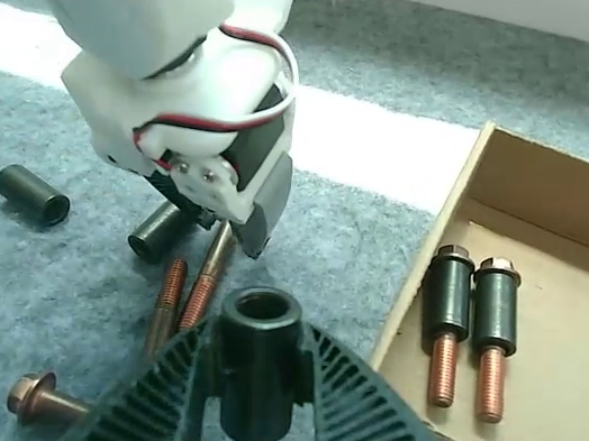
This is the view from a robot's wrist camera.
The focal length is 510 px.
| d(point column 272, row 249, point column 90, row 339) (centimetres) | 9.2 |
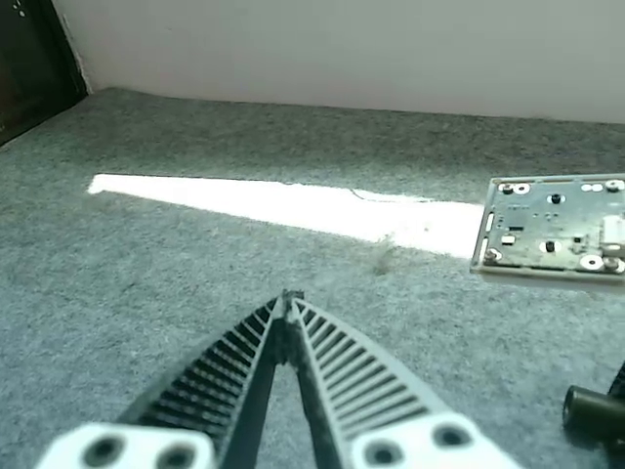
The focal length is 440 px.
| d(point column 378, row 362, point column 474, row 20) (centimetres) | 37.3 |
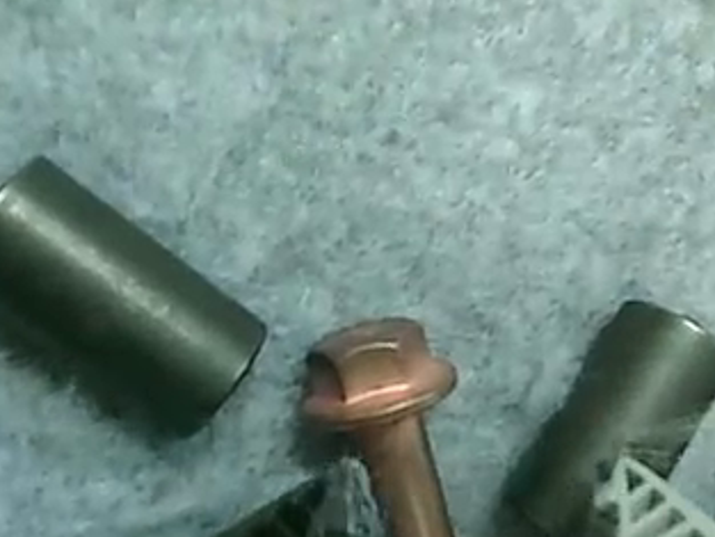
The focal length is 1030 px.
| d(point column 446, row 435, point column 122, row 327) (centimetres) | 4.9 |
